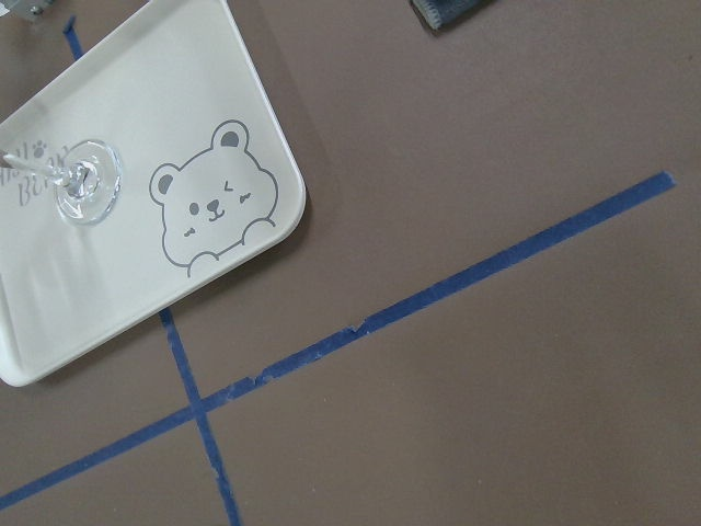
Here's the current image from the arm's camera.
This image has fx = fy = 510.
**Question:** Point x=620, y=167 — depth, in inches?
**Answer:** I'd estimate 10.8 inches.

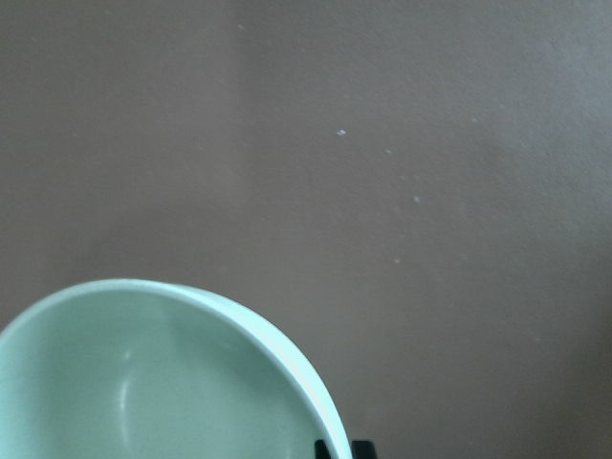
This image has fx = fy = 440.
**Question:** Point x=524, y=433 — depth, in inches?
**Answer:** I'd estimate 6.8 inches.

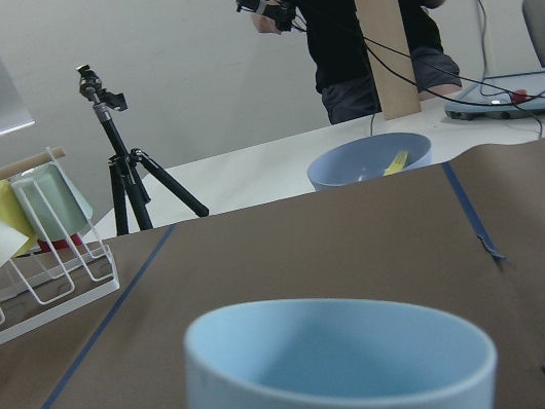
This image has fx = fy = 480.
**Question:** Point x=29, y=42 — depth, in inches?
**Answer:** I'd estimate 99.9 inches.

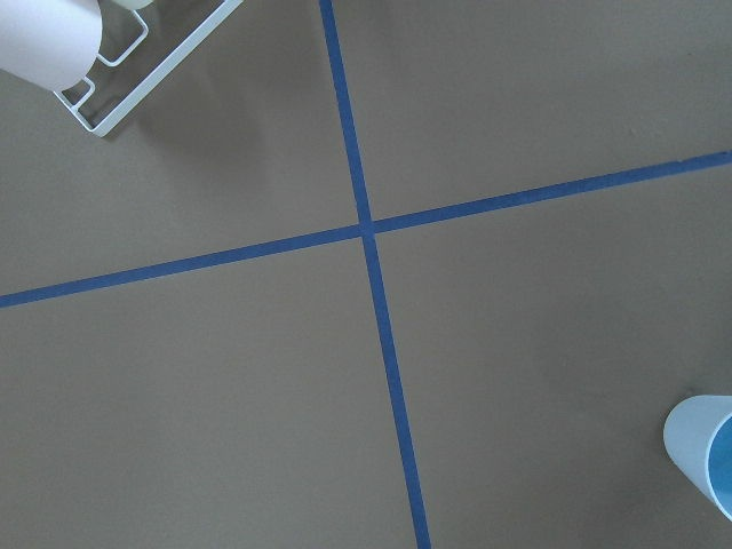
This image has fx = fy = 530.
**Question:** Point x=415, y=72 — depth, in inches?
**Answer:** I'd estimate 16.3 inches.

